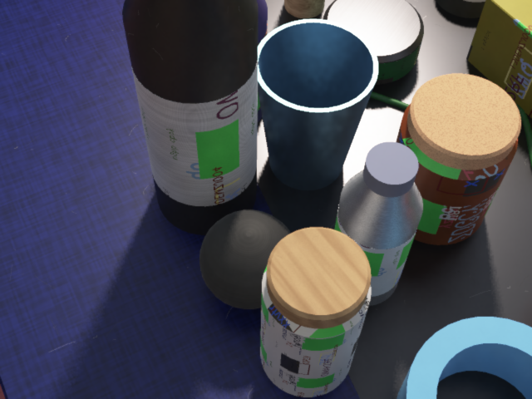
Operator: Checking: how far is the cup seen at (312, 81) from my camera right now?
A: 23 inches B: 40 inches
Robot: A: 23 inches
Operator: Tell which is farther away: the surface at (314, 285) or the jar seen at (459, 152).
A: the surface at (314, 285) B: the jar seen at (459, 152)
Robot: B: the jar seen at (459, 152)
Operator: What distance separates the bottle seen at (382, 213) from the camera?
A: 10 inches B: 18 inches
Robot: B: 18 inches
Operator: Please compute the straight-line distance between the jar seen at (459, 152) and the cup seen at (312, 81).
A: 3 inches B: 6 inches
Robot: B: 6 inches
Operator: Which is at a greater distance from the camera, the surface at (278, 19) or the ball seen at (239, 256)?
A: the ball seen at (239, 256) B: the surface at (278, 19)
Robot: B: the surface at (278, 19)
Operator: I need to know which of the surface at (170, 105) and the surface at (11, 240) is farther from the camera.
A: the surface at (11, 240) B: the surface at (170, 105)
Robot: A: the surface at (11, 240)
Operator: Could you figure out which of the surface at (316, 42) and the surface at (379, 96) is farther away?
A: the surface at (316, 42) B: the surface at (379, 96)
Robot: B: the surface at (379, 96)
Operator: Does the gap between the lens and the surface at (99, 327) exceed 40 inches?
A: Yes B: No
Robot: B: No
